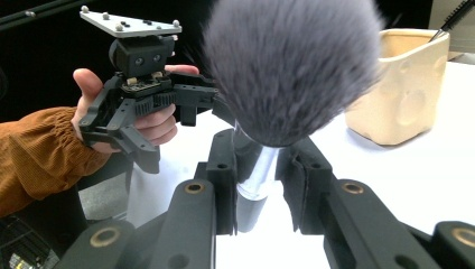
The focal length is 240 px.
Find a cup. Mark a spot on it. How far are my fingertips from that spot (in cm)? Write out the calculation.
Where the fingertips would meet: at (256, 148), depth ~ 11.2 cm
Cup: at (399, 84), depth ~ 23.7 cm
Forward = object depth - fingertip depth = 23.7 - 11.2 = 12.5 cm
Right of the fingertips ~ 15.0 cm
Down from the fingertips ~ -5.5 cm
Distance = sqrt(forward**2 + right**2 + down**2) = sqrt(12.5**2 + 15.0**2 + (-5.5)**2) = 20.3 cm
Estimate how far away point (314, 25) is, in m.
0.051
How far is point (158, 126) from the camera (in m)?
0.265
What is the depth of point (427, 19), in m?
1.096
